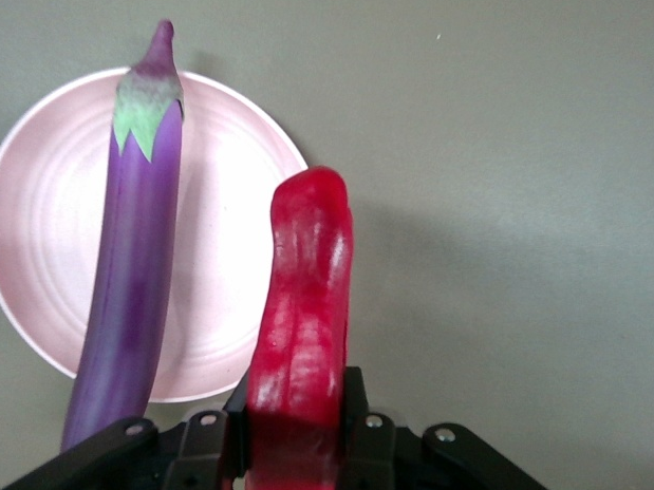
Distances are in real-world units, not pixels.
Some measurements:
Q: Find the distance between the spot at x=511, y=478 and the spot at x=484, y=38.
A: Estimated: 25.3 cm.
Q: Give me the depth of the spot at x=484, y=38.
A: 25.7 cm or so.
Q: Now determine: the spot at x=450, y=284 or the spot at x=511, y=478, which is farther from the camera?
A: I'd go with the spot at x=450, y=284.
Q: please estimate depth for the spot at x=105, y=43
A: Close to 24.7 cm.
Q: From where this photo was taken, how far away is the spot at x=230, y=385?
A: 25.3 cm.
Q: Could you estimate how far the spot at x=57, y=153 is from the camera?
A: The camera is 24.5 cm from the spot at x=57, y=153.
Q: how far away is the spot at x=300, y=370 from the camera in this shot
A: The depth is 11.8 cm.
